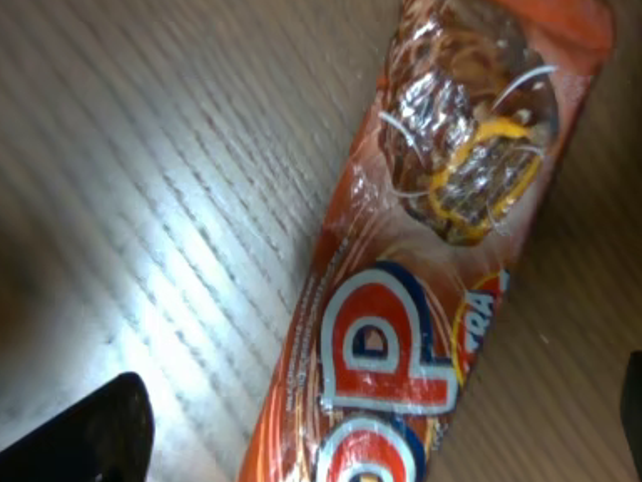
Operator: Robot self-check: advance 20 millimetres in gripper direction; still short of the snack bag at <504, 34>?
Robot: yep
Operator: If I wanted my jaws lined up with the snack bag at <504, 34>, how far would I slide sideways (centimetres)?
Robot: Should be 2.7 centimetres right.
